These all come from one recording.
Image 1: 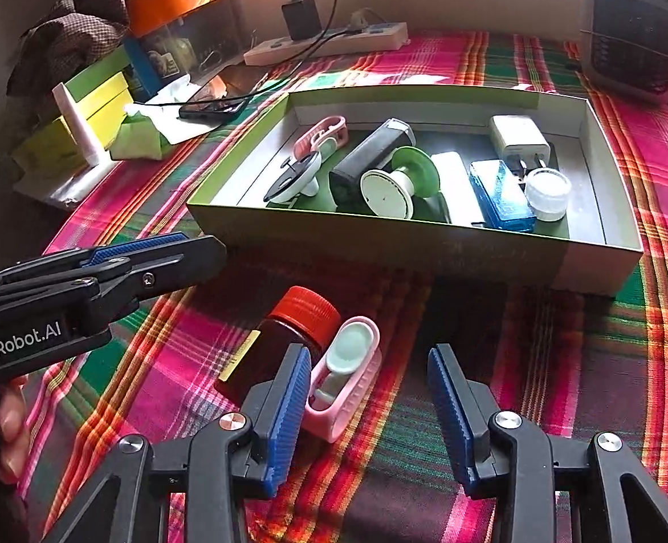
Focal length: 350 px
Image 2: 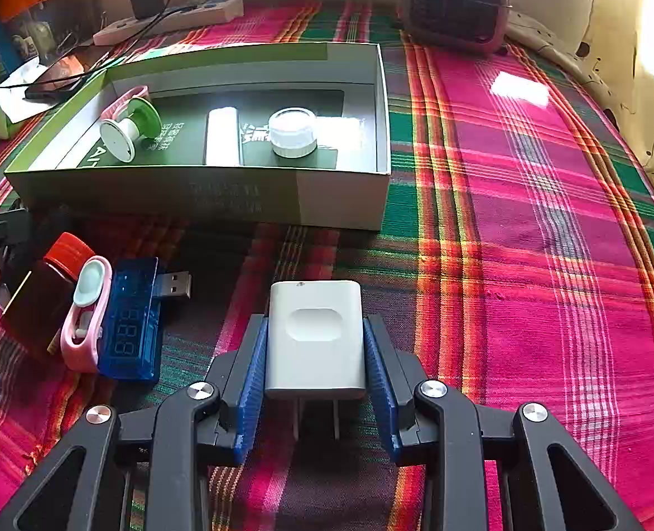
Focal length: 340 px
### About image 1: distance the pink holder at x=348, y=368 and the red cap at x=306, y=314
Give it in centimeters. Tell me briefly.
About 2.9 cm.

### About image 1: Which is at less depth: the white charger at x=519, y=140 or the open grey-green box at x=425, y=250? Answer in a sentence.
The nearer one is the open grey-green box.

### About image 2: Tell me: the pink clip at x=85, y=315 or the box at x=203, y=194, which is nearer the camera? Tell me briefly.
The pink clip, by the look of it.

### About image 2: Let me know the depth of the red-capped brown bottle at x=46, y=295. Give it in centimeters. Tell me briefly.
Roughly 11.2 cm.

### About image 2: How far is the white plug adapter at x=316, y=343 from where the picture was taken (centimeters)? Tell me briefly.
Looks like 11.0 cm.

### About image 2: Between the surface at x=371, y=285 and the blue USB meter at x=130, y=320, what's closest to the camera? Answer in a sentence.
The blue USB meter at x=130, y=320 is the nearer one.

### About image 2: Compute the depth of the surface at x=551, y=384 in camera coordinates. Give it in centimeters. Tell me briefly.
About 11.4 cm.

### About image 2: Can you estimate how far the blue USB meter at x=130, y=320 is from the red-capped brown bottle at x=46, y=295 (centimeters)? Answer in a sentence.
They're about 4.5 cm apart.

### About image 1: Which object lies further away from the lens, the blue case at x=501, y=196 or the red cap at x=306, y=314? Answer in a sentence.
The blue case, it's more distant.

